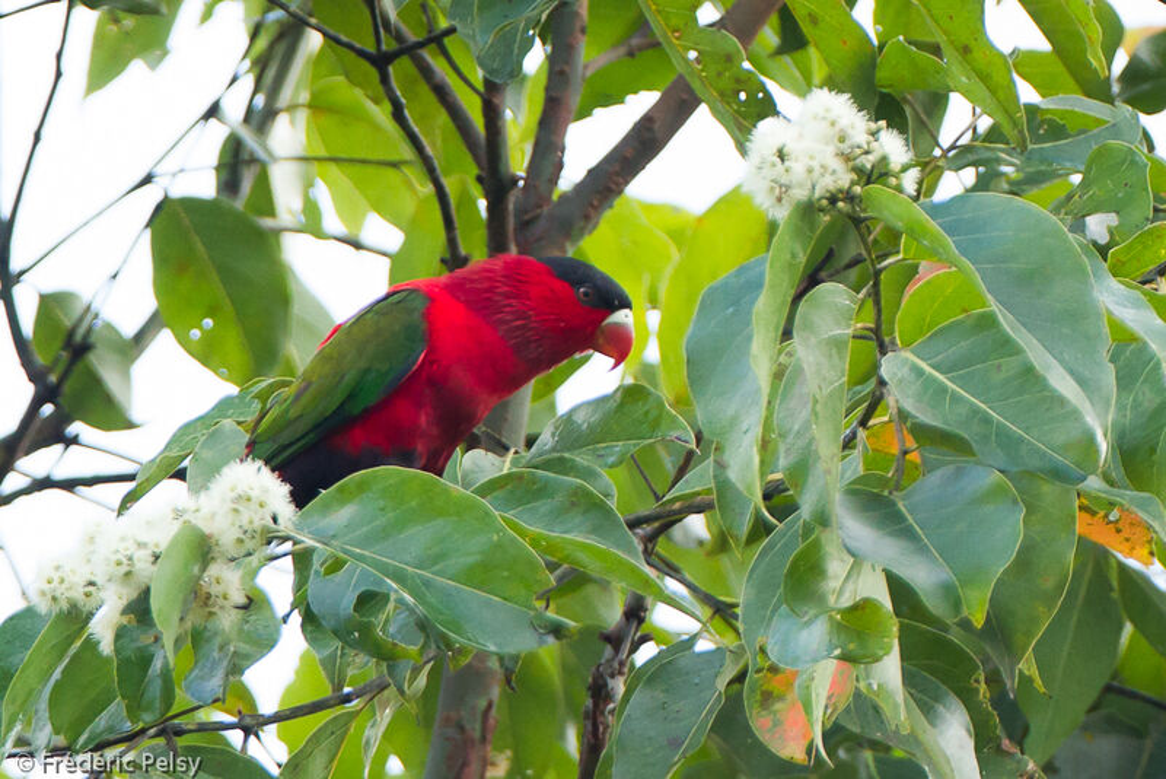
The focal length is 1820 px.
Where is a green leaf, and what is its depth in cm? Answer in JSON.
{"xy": [427, 557], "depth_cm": 74.5}
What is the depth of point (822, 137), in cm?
73.8
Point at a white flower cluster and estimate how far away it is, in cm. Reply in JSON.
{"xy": [146, 541], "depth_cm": 76.1}
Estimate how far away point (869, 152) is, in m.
0.736
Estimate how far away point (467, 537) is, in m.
0.743
